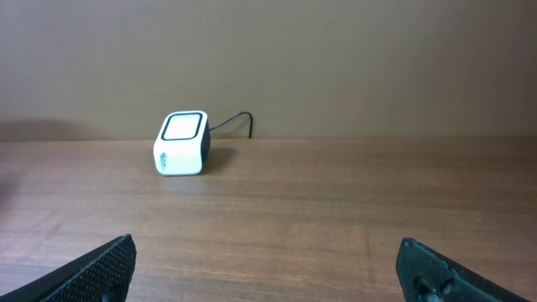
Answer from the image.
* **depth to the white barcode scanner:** 48.7 cm
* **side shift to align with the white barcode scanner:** left: 15.4 cm
